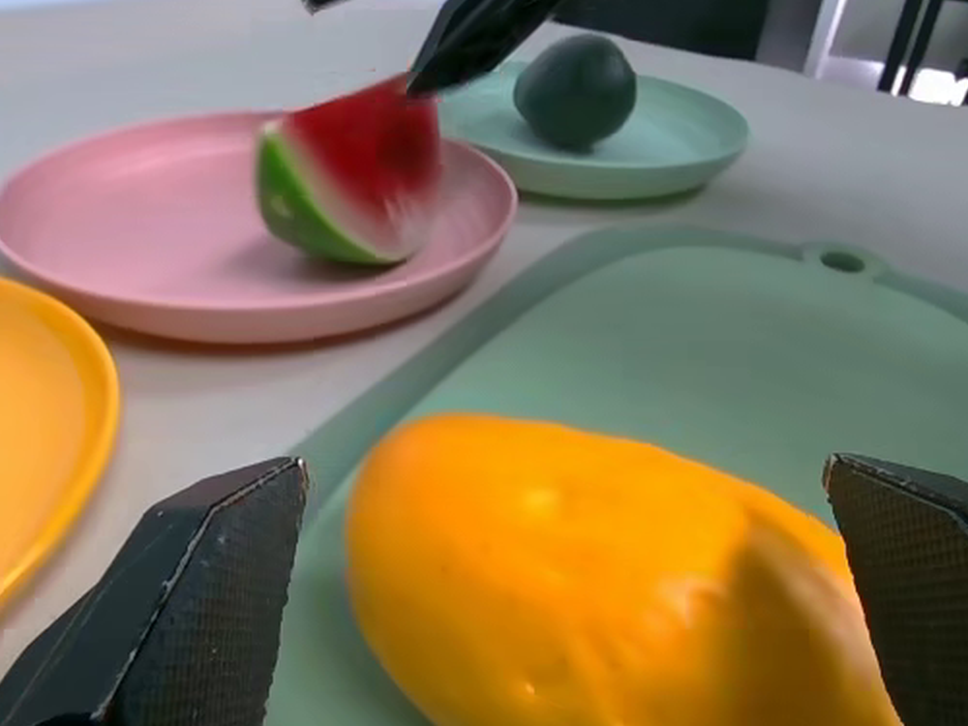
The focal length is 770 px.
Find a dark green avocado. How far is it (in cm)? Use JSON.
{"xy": [574, 93], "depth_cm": 37.1}
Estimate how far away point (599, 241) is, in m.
0.332
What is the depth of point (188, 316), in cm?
23.1
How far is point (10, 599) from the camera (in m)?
0.153
